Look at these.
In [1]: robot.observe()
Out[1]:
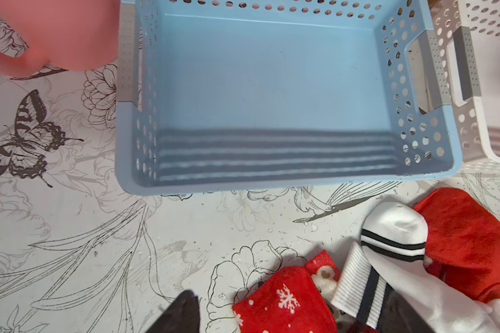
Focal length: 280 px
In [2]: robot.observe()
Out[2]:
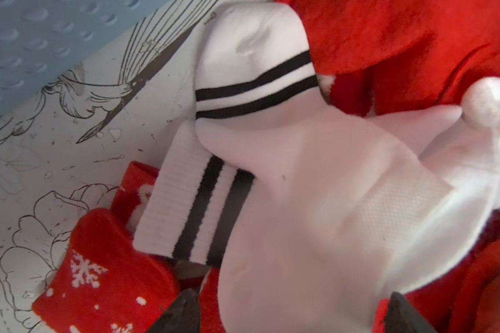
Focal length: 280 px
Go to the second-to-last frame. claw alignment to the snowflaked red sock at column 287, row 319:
Left: 0.4 cm; down: 15.4 cm.
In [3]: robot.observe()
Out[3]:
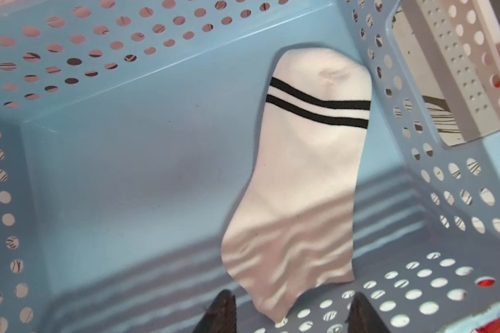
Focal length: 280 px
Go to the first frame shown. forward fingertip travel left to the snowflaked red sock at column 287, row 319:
9.8 cm.
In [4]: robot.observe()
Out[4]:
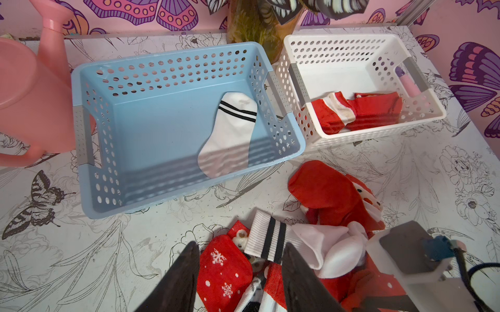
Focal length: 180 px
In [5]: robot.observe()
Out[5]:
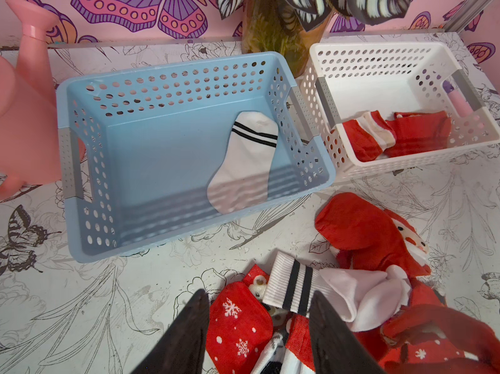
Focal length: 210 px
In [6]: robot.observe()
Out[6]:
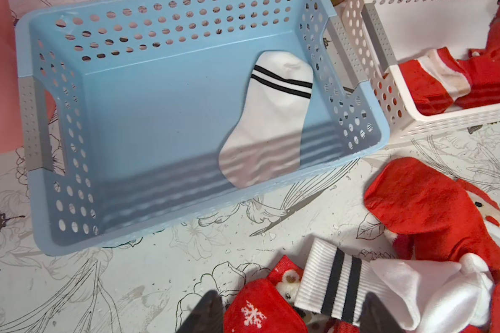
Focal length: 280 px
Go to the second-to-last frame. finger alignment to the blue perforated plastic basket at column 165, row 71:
Left: 12.8 cm; up: 8.6 cm.
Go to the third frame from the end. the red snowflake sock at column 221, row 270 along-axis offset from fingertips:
8.8 cm.
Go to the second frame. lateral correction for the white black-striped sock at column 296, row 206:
Right: 0.1 cm.
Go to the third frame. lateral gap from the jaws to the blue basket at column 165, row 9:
Left: 8.0 cm.
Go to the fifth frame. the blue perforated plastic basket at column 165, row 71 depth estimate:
28.5 cm.
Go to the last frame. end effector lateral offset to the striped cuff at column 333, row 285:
Right: 3.8 cm.
